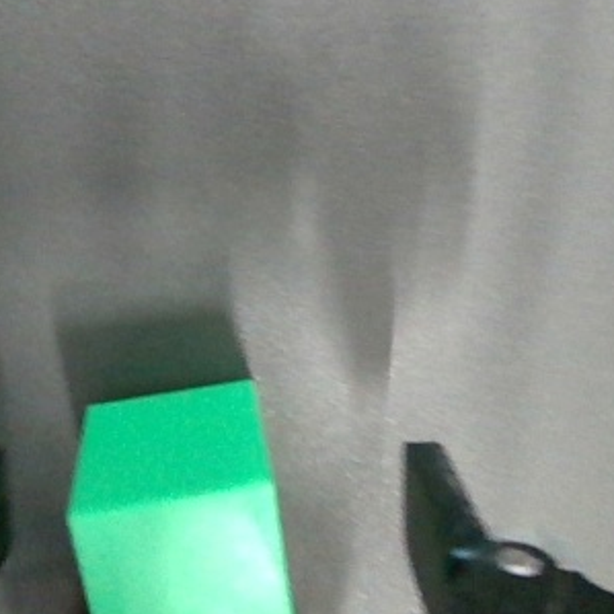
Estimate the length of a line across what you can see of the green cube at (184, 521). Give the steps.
Actual size: about 3.4 cm
Endpoints: (71, 544), (277, 503)
Size in the image = sqrt((277 - 71)^2 + (544 - 503)^2) = 210 px
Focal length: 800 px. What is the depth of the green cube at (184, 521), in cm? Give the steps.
Distance from the camera = focal length * actual size / size in the image = 800 * 3.4 / 210 = 13.0 cm
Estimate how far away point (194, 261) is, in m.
0.155
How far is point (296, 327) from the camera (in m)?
0.161
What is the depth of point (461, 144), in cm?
15.2
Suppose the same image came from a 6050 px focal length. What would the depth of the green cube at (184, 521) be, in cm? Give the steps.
Distance from the camera = focal length * actual size / size in the image = 6050 * 3.4 / 210 = 98.0 cm
